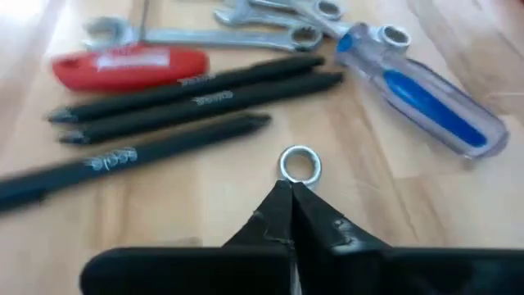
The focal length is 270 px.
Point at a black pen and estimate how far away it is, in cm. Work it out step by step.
Pixel: (277, 69)
Edges: (48, 120), (323, 59)
Span in the image = √((323 − 48)² + (120 − 59)²) = 282 px
Physical span ≈ 14.5 cm
Depth = focal length × physical span ÷ span in the image = 270 × 14.5 ÷ 282 = 13.9 cm
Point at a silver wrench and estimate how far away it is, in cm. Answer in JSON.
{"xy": [300, 39], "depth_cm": 16.5}
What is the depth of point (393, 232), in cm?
11.6
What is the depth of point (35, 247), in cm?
10.3
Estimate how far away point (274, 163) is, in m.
0.13
